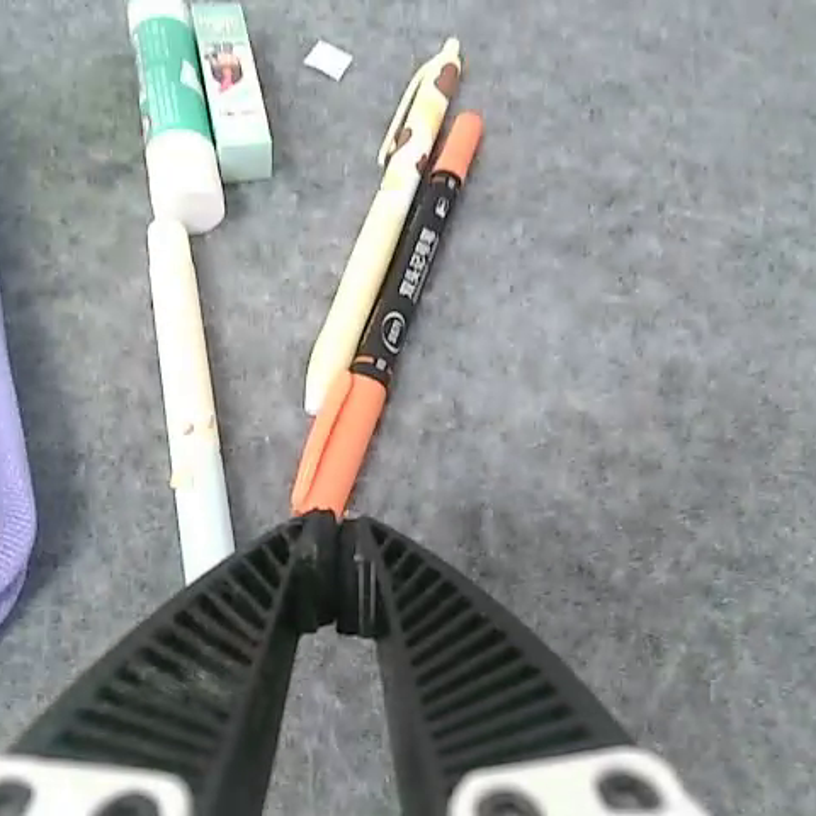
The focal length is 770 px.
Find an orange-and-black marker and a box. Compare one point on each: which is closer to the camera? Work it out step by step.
Orange-and-black marker: at (344, 425), depth: about 18.8 cm
Box: at (232, 80), depth: about 22.4 cm
Compare the depths: 18.8 < 22.4
Closer: orange-and-black marker
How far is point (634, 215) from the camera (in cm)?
22.9
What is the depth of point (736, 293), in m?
0.218
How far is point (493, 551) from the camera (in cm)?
18.6
